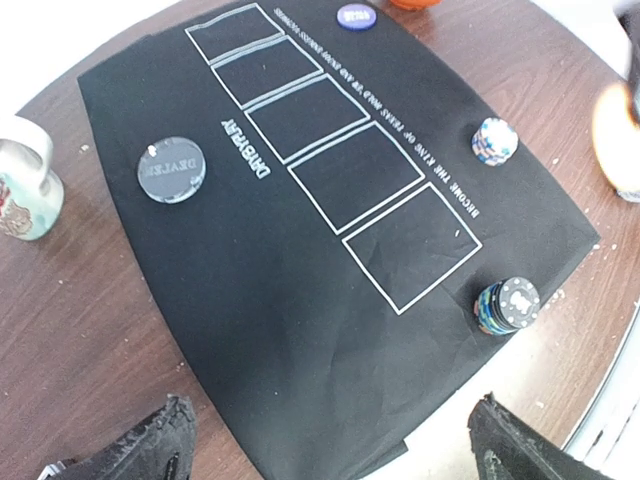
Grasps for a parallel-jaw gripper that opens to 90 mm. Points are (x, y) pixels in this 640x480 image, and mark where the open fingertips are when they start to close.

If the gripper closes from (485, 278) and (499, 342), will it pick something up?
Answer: Yes

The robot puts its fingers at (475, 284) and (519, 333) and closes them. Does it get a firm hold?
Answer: Yes

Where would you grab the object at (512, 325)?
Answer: [[489, 271], [508, 345]]

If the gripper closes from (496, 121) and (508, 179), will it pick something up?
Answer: Yes

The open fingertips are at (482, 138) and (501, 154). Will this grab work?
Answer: No

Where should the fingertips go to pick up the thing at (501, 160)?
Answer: [[467, 126], [514, 167]]

